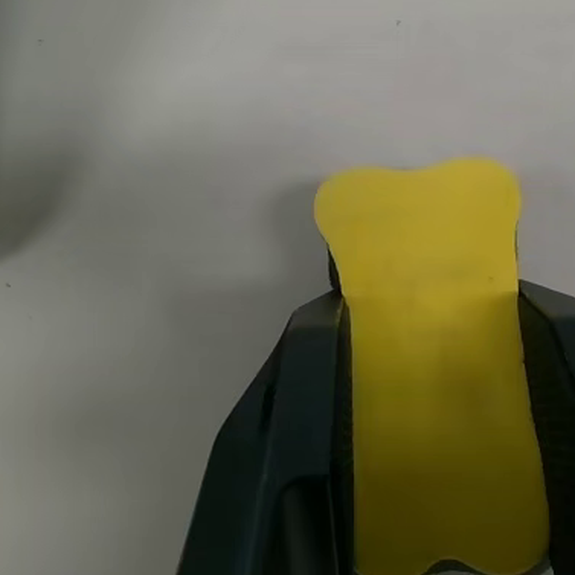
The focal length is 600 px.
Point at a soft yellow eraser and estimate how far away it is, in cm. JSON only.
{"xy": [427, 348], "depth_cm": 8.8}
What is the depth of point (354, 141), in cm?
15.2
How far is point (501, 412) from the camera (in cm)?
8.3
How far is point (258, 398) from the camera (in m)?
0.07
